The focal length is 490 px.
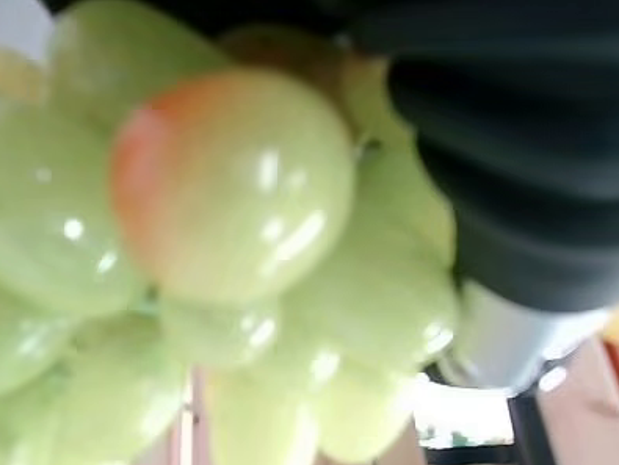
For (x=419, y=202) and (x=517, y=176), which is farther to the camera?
(x=419, y=202)

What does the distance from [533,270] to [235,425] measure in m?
0.060

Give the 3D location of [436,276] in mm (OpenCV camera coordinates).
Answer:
(19, 7, 76)

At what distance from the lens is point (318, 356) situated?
8.4 cm

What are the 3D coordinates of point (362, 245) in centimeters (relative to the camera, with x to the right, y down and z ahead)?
(0.8, 0.2, 7.7)

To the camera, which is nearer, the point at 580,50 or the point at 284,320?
the point at 580,50

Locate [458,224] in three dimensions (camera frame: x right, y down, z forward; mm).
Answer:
(20, -1, 69)

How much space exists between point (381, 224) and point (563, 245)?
2.7 cm

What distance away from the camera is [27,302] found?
71 mm

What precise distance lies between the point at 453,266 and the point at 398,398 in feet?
0.099

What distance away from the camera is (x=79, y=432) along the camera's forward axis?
3.20 inches

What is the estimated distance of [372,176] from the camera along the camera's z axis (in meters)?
0.082

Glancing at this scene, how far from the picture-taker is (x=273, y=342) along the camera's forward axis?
0.255 ft

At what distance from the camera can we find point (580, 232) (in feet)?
0.192

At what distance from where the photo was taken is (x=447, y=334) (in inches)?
3.03

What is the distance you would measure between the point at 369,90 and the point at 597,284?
0.044 meters

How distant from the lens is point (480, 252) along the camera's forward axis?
0.070 meters

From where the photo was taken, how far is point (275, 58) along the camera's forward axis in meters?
0.082

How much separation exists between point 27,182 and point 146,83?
0.81 inches

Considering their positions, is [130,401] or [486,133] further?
[130,401]

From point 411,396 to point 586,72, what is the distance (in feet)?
0.212
